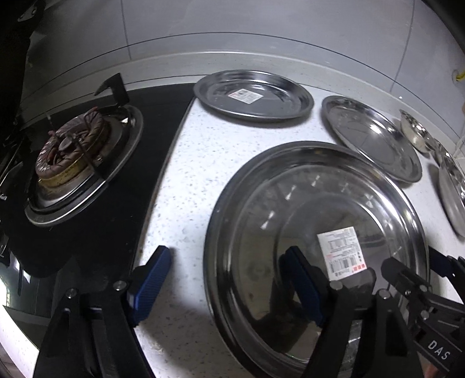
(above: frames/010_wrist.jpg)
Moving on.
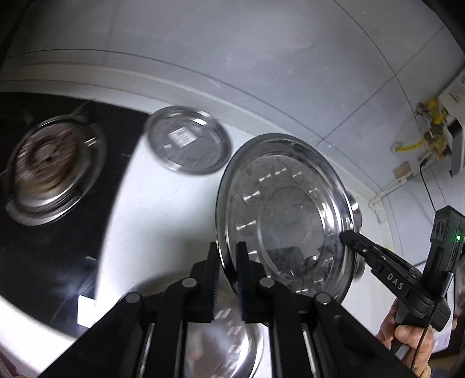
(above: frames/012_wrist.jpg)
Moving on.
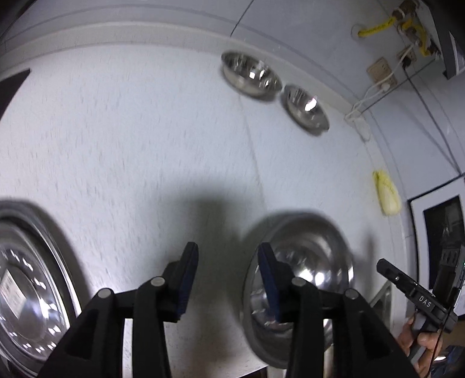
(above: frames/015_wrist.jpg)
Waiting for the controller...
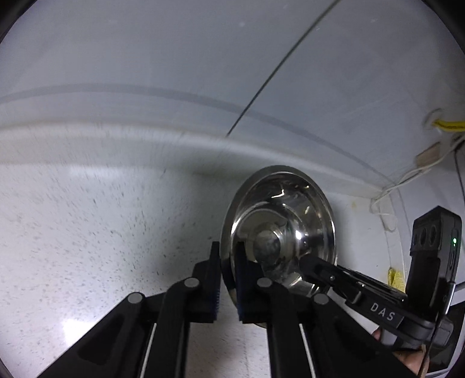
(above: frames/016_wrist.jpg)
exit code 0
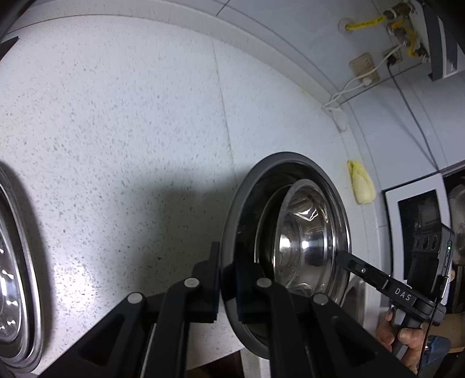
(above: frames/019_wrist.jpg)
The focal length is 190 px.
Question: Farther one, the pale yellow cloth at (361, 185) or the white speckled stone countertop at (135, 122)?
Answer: the pale yellow cloth

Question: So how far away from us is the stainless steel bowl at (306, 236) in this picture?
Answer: 168mm

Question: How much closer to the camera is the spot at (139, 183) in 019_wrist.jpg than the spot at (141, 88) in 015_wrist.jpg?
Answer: 56mm

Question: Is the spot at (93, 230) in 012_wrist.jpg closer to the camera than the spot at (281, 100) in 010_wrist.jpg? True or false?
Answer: true

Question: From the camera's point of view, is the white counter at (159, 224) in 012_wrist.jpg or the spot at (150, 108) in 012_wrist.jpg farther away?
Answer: the spot at (150, 108) in 012_wrist.jpg

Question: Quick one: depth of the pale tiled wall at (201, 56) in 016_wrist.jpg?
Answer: 76mm

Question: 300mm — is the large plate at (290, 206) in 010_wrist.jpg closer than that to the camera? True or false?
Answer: true

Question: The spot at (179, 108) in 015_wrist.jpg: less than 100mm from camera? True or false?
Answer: false

